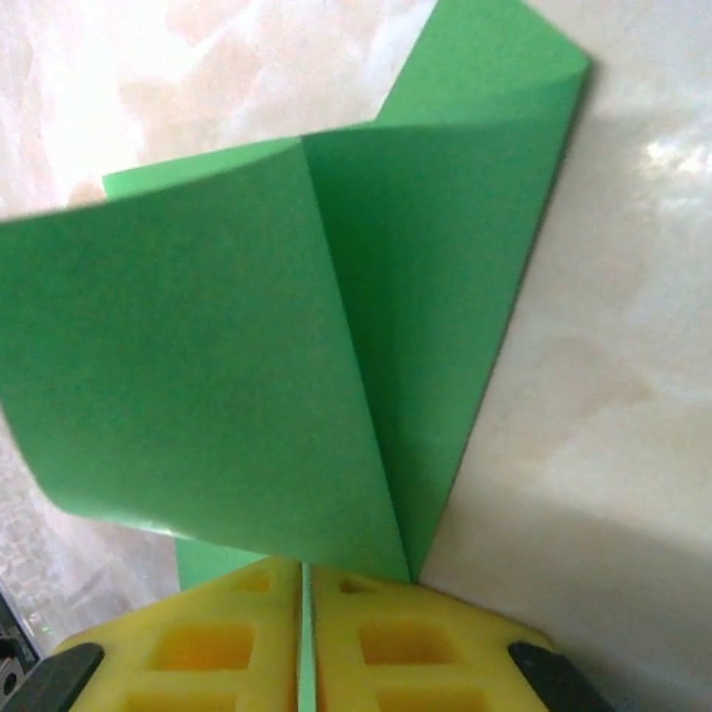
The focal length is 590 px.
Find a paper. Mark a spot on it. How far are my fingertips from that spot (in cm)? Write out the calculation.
Where the fingertips would meet: at (311, 582), depth ≈ 9.3 cm
Paper: at (190, 392), depth ≈ 5.6 cm
Forward = object depth − fingertip depth = 5.6 − 9.3 = -3.7 cm
Right of the fingertips ≈ -1.2 cm
Down from the fingertips ≈ -3.2 cm
Distance = √(forward² + right² + down²) = √((-3.7)² + (-1.2)² + (-3.2)²) = 5.0 cm
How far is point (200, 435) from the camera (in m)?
0.058
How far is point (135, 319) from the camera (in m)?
0.051
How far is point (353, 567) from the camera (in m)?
0.074
